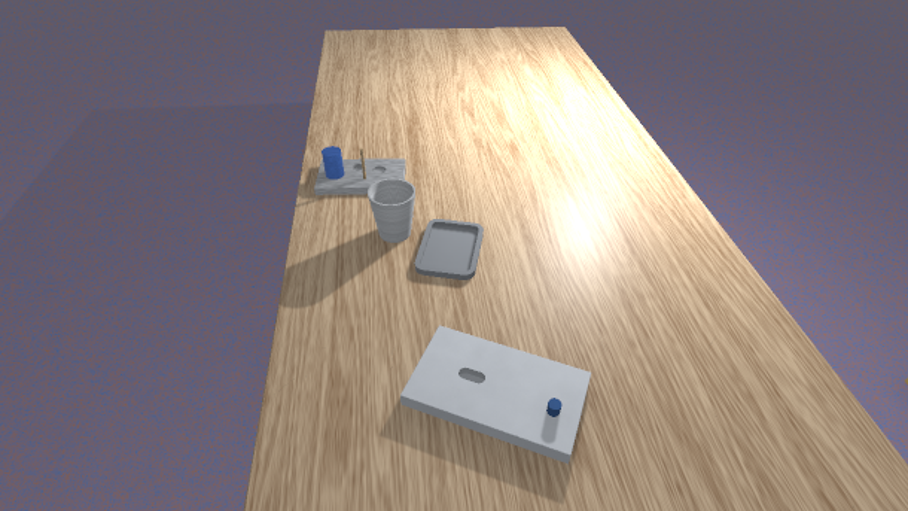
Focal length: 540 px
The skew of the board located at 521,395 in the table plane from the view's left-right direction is 22°.
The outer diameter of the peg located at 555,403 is 0.014 m.
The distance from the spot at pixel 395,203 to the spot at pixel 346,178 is 0.137 m.
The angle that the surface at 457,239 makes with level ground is 0°.
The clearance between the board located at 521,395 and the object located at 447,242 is 0.100 m.
